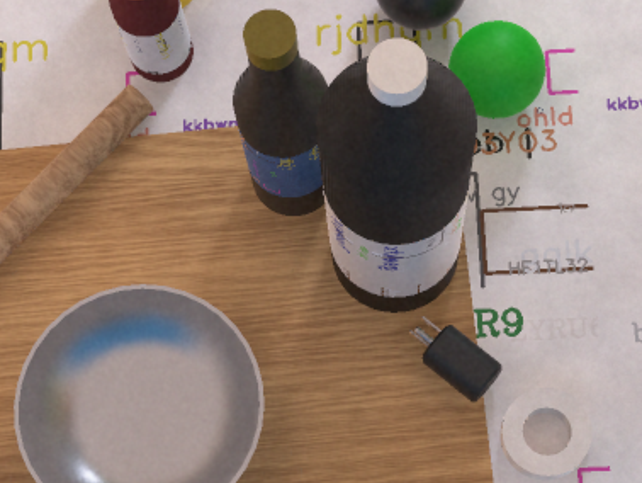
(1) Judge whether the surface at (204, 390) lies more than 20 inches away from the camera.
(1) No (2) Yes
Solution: (2) Yes
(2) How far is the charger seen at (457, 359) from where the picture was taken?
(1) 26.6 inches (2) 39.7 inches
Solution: (2) 39.7 inches
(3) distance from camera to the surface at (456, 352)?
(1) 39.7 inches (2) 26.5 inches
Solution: (1) 39.7 inches
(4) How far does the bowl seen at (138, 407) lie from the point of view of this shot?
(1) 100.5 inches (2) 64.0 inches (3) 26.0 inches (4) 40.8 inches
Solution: (4) 40.8 inches
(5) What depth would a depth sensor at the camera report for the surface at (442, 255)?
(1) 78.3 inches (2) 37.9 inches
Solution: (2) 37.9 inches
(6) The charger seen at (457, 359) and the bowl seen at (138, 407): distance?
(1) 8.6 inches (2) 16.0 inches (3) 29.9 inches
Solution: (1) 8.6 inches
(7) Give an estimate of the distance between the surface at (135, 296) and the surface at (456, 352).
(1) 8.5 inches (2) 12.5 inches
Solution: (1) 8.5 inches
